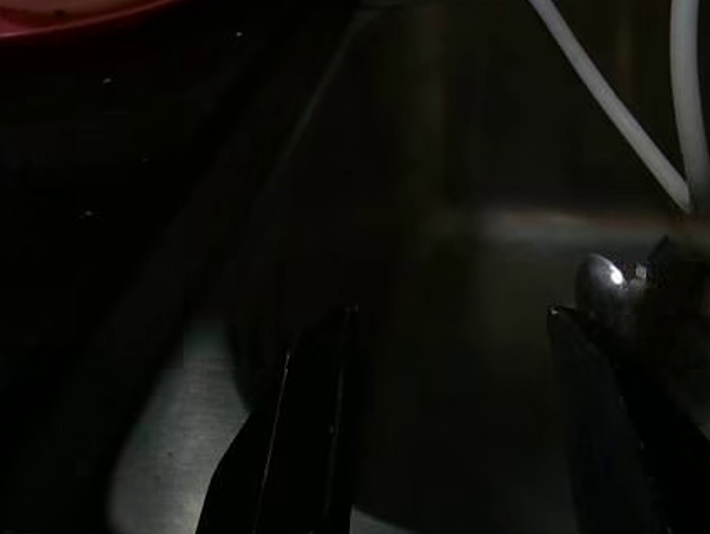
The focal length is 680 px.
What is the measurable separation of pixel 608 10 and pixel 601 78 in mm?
44

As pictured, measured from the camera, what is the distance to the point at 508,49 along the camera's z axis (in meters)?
0.420

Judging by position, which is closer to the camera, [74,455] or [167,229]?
[74,455]

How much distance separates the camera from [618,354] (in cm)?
9.0

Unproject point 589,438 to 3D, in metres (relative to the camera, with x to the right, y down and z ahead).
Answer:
(0.032, 0.023, 0.091)

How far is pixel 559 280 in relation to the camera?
463 millimetres

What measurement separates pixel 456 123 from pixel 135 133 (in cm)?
24.9

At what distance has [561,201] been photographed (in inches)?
18.76

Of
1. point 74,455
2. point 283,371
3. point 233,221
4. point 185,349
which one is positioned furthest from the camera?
point 233,221

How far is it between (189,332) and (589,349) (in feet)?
0.462

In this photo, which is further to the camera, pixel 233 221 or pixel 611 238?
pixel 611 238

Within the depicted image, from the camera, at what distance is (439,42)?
412mm

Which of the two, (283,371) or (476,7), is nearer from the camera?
(283,371)

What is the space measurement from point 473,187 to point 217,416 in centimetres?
32.3

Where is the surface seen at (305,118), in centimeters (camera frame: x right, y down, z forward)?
(-2.3, -6.8, 30.9)

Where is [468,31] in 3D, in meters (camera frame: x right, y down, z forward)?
(0.071, -0.148, 0.413)

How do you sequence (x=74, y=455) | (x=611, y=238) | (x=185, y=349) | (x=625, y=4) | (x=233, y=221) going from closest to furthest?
1. (x=74, y=455)
2. (x=185, y=349)
3. (x=233, y=221)
4. (x=625, y=4)
5. (x=611, y=238)

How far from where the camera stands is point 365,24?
1.268 ft

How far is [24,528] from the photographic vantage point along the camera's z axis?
143 millimetres

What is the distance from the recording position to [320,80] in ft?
1.090

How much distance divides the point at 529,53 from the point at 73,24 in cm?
26.7

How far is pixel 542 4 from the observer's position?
396 millimetres

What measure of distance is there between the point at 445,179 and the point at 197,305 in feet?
0.911
